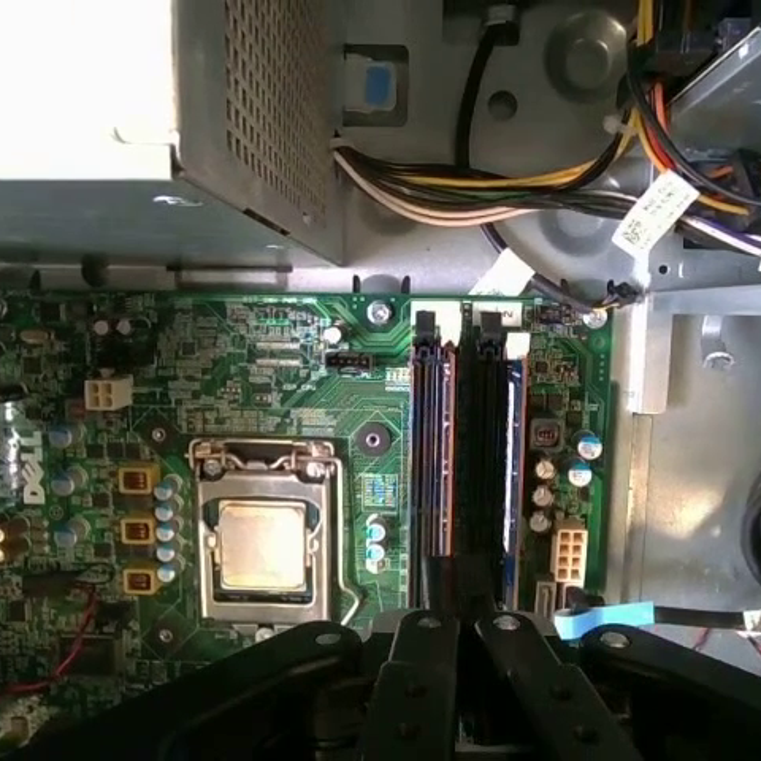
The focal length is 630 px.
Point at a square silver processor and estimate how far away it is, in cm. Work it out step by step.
Position in the image: (262, 535)
Edges: (262, 501), (262, 590)
Size in pixels = 590 - 501 = 89 px
Actual size ≈ 3.2 cm
Distance = focal length * actual size / size in pixels = 630 * 3.2 / 89 = 22.7 cm
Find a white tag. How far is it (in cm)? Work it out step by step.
Position in the image: (669, 194)
Edges: (638, 202), (671, 229)
Size in pixels = sqrt((671 - 638)^2 + (229 - 202)^2) = 43 px
Actual size ≈ 1.3 cm
Distance = focal length * actual size / size in pixels = 630 * 1.3 / 43 = 19.0 cm
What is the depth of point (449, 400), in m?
0.199
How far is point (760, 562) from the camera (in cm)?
22.7
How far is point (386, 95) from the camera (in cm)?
21.1
